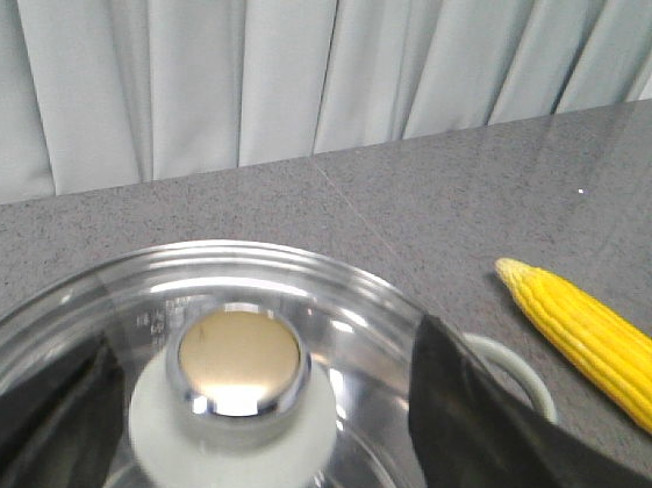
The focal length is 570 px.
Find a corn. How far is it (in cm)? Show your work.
Pixel: (599, 342)
Opposite edges: (566, 356), (609, 309)
Size in pixels = √((609 − 566)² + (356 − 309)²) = 64 px
True size ≈ 4.7 cm
Depth = focal length × true size / size in pixels = 570 × 4.7 / 64 = 41.9 cm
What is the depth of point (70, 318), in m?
0.269
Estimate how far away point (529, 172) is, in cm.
67.4
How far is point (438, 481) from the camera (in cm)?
9.7
